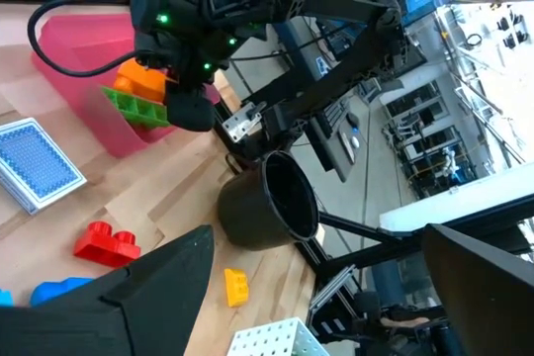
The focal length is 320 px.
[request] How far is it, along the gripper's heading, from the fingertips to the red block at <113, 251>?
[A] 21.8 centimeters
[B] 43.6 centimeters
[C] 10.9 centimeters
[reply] [A] 21.8 centimeters
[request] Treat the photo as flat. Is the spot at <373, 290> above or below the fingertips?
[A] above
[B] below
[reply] [B] below
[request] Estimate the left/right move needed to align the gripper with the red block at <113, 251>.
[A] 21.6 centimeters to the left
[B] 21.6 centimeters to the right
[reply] [A] 21.6 centimeters to the left
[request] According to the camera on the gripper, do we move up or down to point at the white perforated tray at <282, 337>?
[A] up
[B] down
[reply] [B] down
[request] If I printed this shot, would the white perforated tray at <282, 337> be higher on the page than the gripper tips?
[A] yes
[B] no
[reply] [B] no
